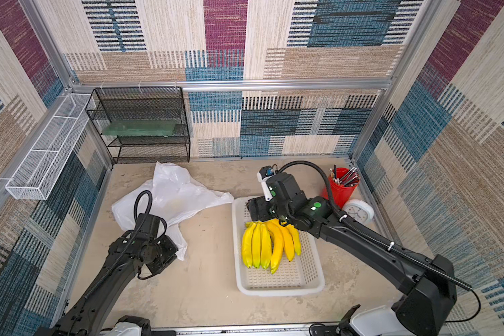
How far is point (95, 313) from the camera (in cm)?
44.2
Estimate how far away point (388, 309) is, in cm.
51.3
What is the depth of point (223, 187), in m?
1.14
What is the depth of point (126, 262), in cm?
54.7
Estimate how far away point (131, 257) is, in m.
0.56
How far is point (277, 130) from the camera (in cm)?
116.2
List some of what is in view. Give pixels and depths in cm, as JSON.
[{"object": "black wire mesh shelf", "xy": [139, 124], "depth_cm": 107.7}, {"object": "green board on shelf", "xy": [159, 128], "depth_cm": 108.9}, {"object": "pens in cup", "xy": [352, 177], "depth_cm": 96.5}, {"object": "white wire mesh tray", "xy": [57, 152], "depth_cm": 72.1}]
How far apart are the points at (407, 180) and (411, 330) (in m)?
0.63
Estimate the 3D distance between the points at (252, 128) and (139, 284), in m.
0.78
